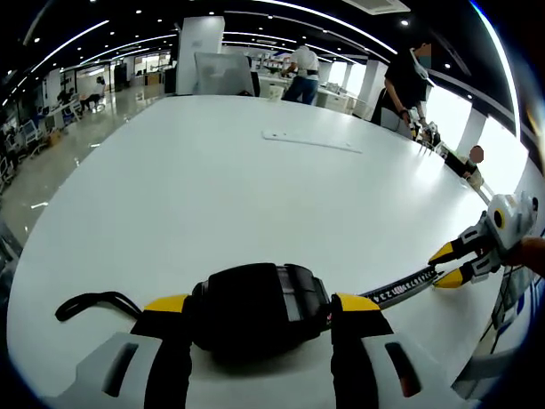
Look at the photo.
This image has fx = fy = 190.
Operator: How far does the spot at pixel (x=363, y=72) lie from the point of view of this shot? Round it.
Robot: ~171 in.
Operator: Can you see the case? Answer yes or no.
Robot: Yes.
